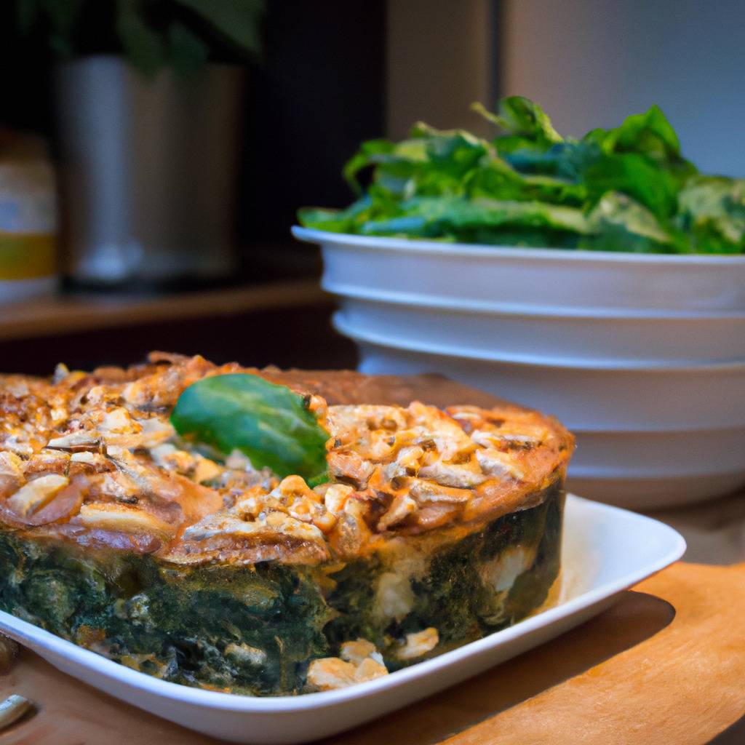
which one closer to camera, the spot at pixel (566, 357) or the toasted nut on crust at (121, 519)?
the toasted nut on crust at (121, 519)
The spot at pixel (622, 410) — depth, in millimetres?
544 millimetres
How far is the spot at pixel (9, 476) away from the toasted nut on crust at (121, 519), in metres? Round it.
0.04 metres
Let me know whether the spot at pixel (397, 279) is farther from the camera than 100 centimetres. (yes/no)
no
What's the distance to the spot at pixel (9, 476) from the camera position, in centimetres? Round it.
41 centimetres
